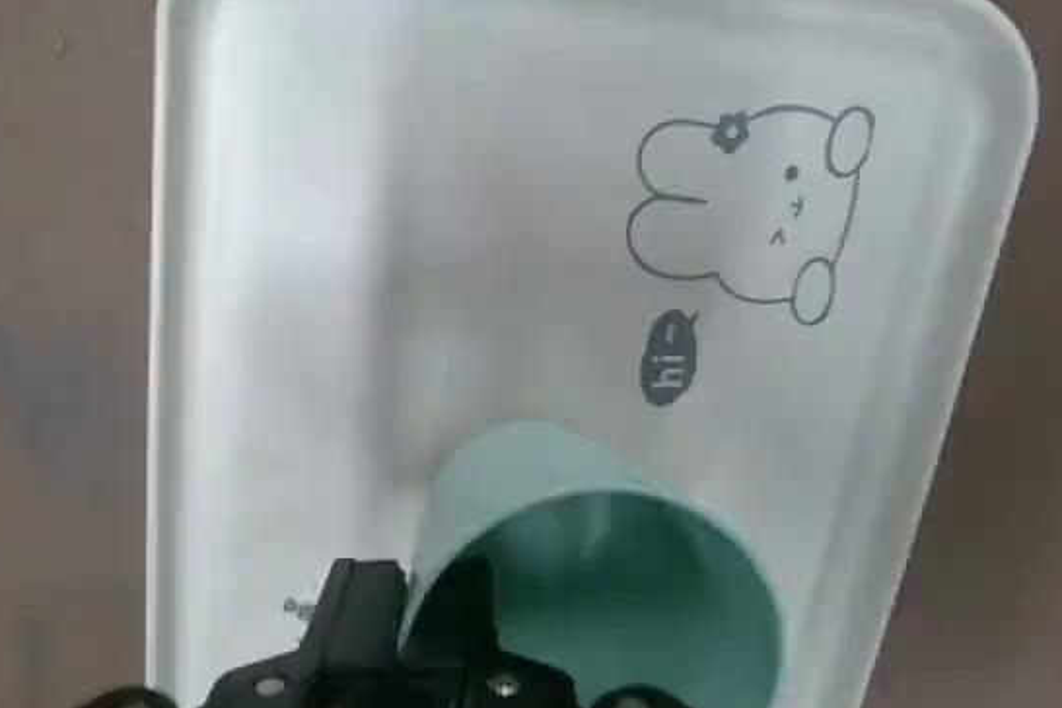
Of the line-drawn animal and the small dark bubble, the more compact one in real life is the small dark bubble.
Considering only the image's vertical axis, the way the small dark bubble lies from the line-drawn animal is down.
